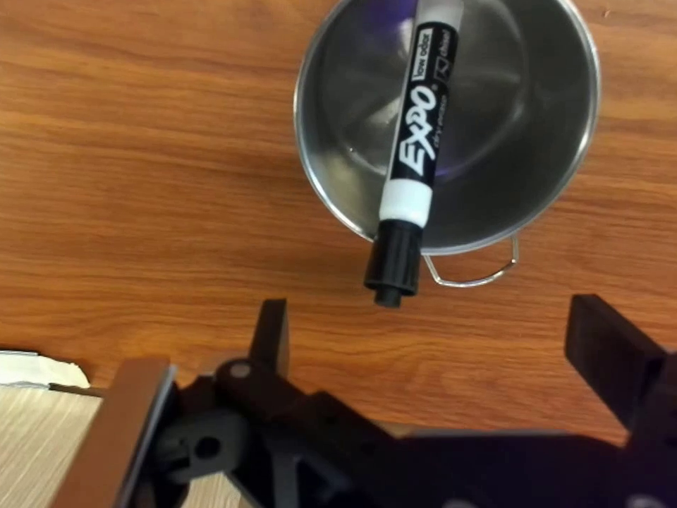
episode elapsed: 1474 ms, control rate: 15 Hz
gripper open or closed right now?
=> Open
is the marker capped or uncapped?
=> The marker is capped.
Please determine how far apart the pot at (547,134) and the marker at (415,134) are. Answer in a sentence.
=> The direct distance between the pot at (547,134) and the marker at (415,134) works out to 5.0 centimeters.
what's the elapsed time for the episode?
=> 1474 ms
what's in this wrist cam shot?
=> A black Expo dry erase marker lies across a shiny metal pot on a wood-grain surface, with dark gripper fingers in the foreground.
